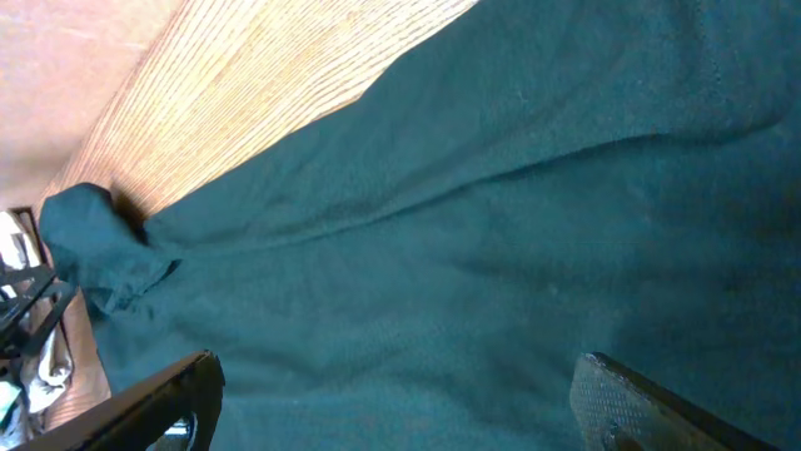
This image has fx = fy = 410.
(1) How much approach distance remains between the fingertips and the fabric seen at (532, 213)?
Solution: I'd say 88 mm.
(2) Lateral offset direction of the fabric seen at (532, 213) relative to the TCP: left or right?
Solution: It's right for the fabric seen at (532, 213).
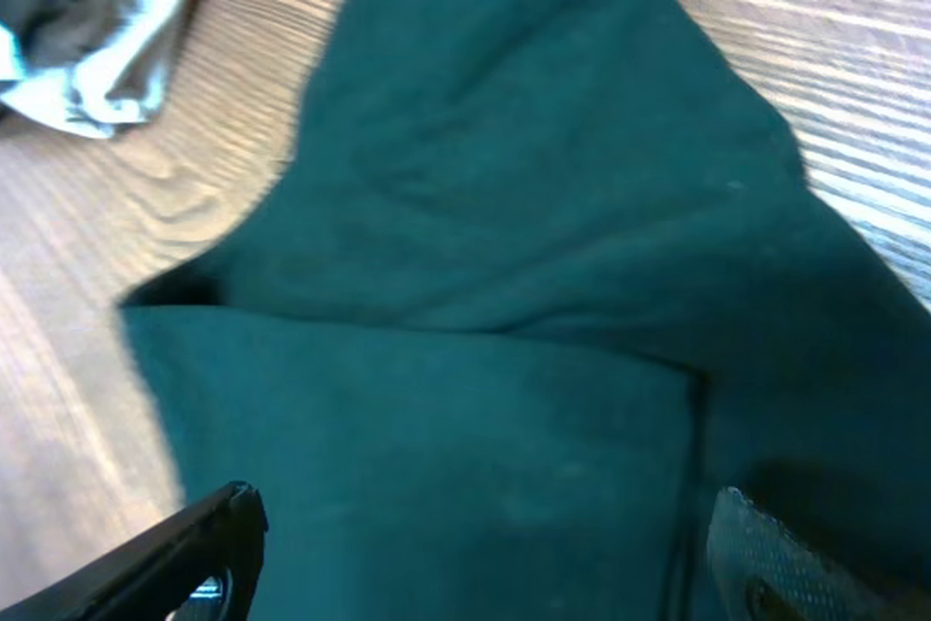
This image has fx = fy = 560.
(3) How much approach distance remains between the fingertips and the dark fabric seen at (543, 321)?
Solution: I'd say 70 mm.
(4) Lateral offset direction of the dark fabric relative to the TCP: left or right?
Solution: It's right for the dark fabric.
